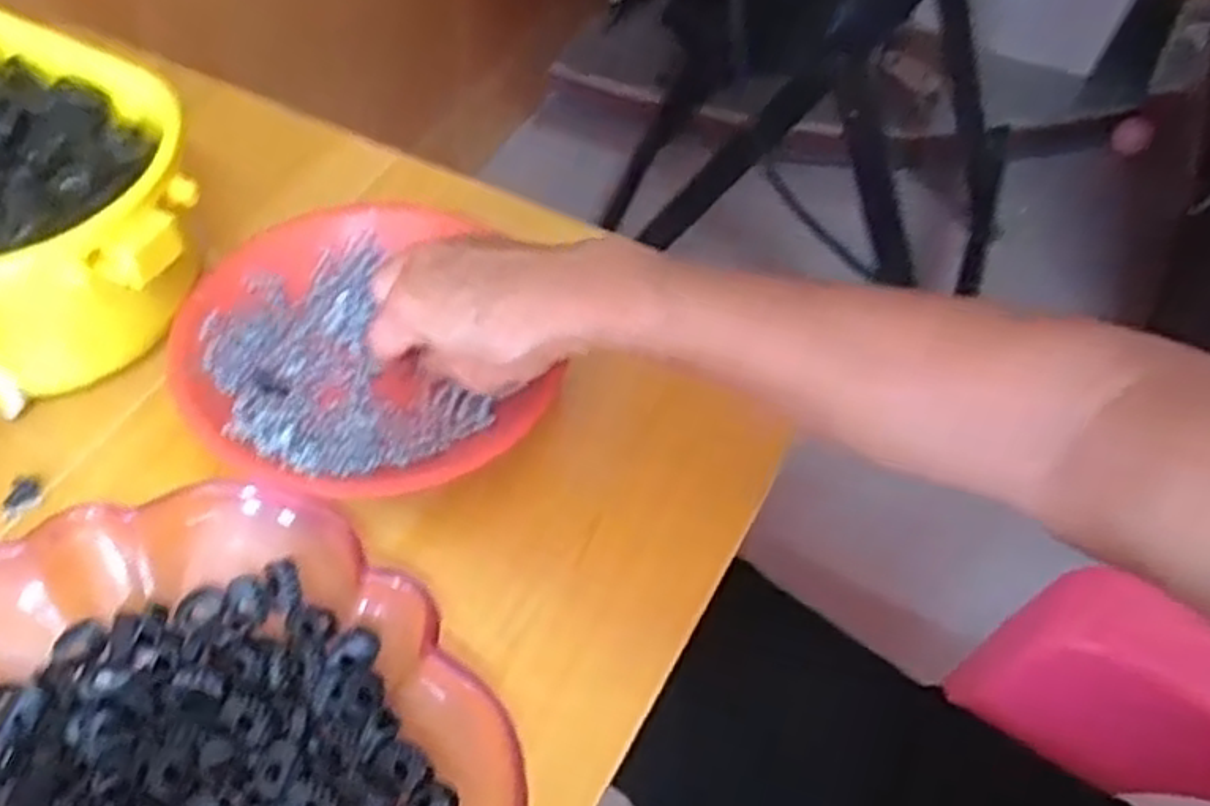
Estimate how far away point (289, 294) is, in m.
0.478
